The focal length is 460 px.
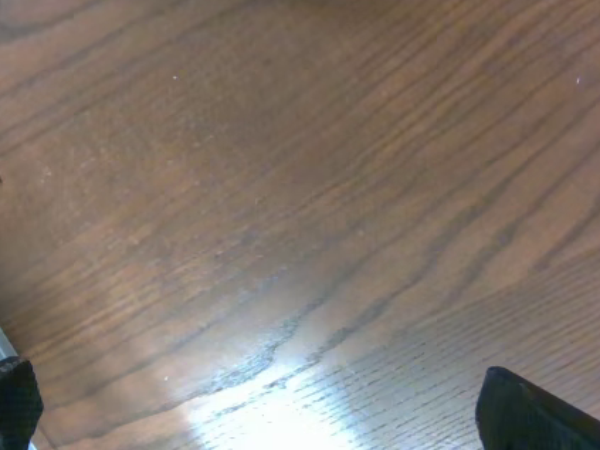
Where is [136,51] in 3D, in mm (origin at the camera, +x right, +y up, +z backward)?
(-89, 94, -243)

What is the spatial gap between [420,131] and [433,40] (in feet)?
0.149

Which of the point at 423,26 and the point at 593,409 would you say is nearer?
the point at 423,26

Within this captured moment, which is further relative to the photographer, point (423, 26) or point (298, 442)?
point (298, 442)

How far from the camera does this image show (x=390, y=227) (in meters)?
0.252

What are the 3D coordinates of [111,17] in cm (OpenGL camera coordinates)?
(-10.3, 11.3, -24.1)

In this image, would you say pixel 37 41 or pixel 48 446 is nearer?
pixel 37 41

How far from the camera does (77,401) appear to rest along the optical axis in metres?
0.266

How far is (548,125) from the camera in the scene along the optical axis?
0.246m

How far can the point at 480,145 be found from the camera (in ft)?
0.810

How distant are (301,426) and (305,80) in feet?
0.634

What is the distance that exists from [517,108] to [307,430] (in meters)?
0.207

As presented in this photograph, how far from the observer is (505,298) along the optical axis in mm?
255

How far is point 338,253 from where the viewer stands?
0.254 m

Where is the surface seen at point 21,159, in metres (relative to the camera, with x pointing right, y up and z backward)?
(-0.161, 0.038, -0.250)

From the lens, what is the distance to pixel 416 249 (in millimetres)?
253

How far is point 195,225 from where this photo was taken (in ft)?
0.830

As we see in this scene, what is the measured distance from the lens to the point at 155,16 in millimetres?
241

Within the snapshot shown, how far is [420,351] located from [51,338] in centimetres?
21.5

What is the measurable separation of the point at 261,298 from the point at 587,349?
17.5 cm

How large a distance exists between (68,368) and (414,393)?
203mm
